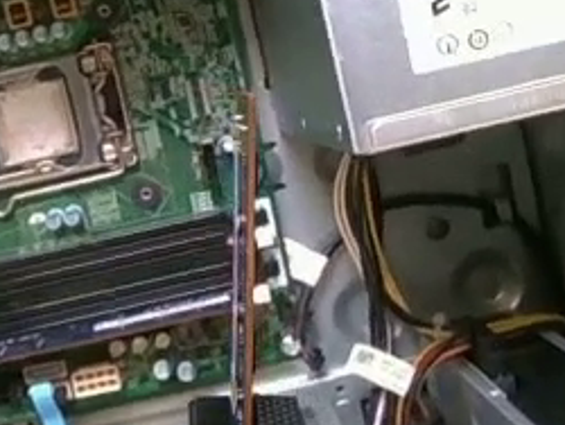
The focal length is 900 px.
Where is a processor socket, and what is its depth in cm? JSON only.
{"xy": [46, 123], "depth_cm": 35.5}
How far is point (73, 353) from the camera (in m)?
0.361
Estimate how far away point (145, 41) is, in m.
0.358
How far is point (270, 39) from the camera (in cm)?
33.6
